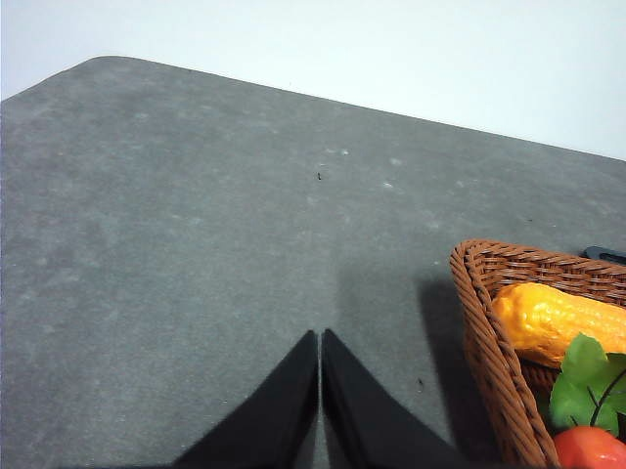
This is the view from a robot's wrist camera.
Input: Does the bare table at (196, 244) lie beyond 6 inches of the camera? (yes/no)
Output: Yes.
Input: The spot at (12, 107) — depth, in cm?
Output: 47.2 centimeters.
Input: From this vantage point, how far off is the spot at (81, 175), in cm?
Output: 39.2 centimeters.
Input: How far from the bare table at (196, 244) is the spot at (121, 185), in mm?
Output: 105 millimeters.
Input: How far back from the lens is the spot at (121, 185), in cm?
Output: 39.2 centimeters.
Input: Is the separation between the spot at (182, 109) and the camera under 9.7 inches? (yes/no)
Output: No.
